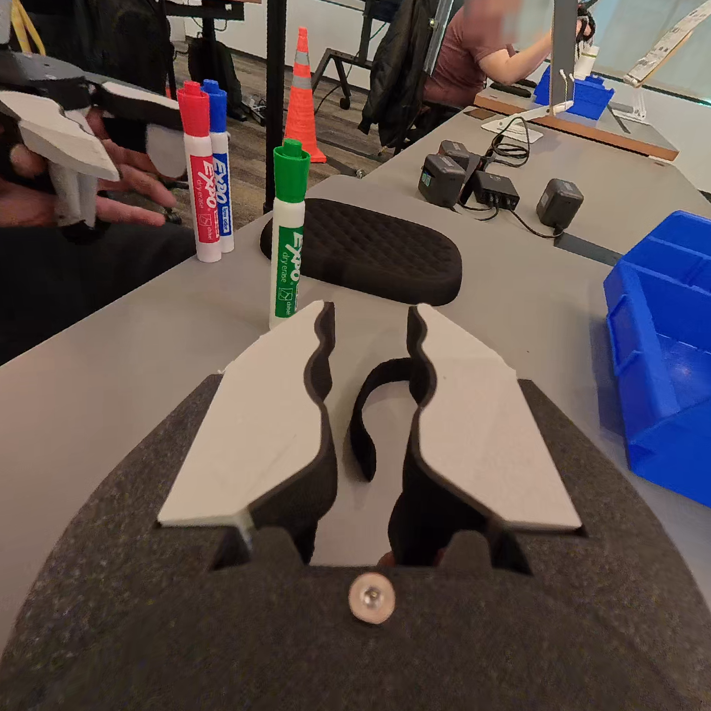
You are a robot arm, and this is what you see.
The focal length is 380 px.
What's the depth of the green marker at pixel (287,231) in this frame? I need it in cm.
About 20.6 centimetres.
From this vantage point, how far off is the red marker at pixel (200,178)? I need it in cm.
About 25.7 centimetres.
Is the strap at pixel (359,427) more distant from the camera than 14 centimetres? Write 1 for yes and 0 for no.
1
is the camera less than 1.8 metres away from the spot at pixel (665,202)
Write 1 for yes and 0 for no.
1
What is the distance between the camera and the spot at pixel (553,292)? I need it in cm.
About 36.8 centimetres.
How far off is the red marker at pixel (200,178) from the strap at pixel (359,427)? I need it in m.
About 0.202 metres.
